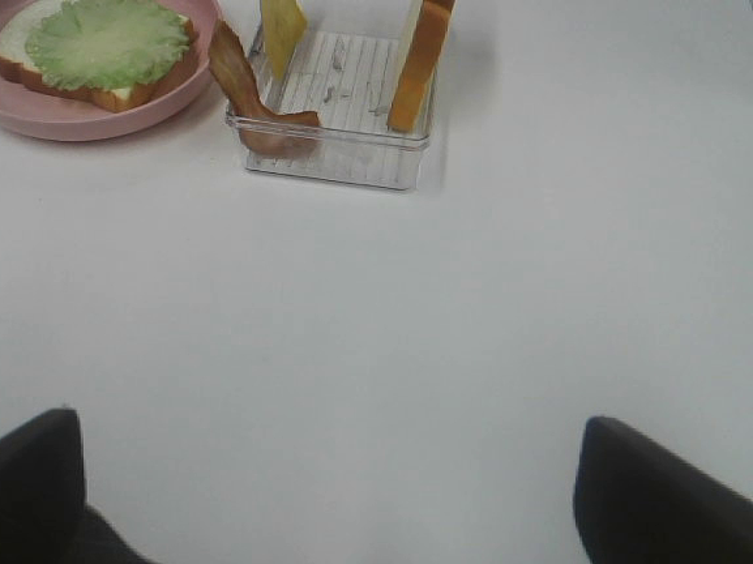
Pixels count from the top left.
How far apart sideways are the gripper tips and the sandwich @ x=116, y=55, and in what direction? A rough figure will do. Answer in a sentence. The side offset from the fingertips to the sandwich @ x=116, y=55 works out to 0.15 m to the left.
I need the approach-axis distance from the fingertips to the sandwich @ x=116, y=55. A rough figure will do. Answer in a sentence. Measured along the approach axis, the fingertips are short of the sandwich @ x=116, y=55 by 0.41 m.
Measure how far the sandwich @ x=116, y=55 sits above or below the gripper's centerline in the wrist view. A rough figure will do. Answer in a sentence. Viewed through the wrist-mounted camera, the sandwich @ x=116, y=55 is displaced vertically from the gripper's boresight by 0.06 m up.
